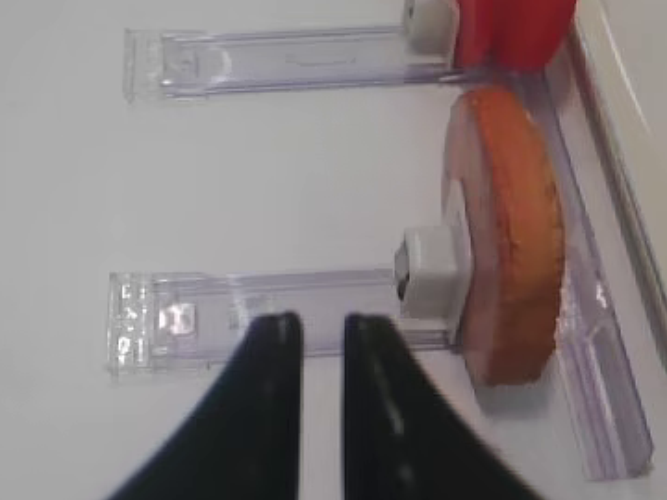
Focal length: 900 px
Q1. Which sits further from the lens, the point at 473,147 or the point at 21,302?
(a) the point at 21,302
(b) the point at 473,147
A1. (a)

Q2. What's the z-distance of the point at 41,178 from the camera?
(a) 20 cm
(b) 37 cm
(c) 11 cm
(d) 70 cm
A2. (b)

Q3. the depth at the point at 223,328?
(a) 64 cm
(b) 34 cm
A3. (b)

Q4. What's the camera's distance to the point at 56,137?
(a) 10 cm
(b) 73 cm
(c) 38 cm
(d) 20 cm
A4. (c)

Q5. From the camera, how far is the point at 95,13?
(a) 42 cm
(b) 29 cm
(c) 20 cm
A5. (a)

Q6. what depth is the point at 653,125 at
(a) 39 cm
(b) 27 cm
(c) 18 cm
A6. (a)

